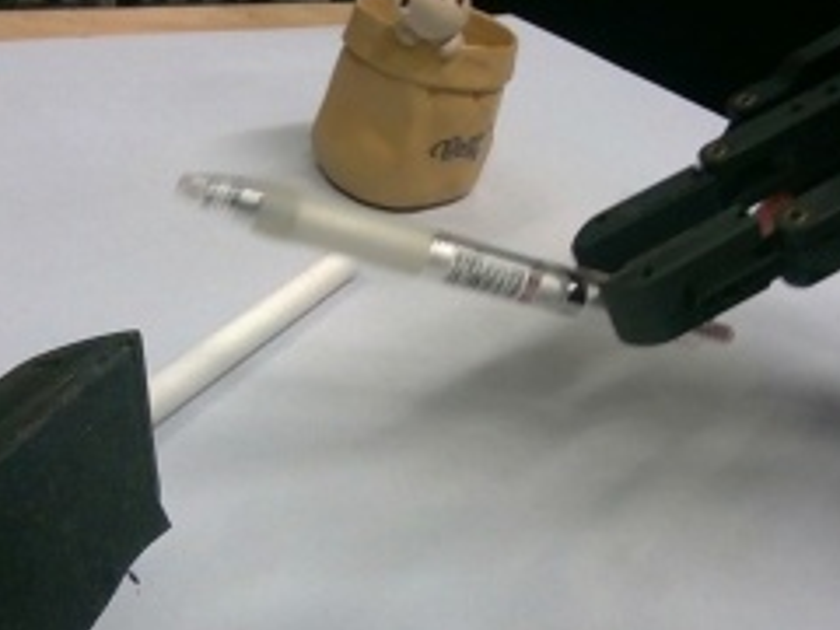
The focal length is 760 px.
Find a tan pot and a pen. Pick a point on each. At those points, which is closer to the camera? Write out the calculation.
Tan pot: at (414, 78), depth ≈ 31.2 cm
Pen: at (390, 246), depth ≈ 16.9 cm
Depths: 16.9 < 31.2
Answer: pen
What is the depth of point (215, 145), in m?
0.356
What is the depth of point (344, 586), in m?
0.190
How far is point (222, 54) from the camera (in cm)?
45.0
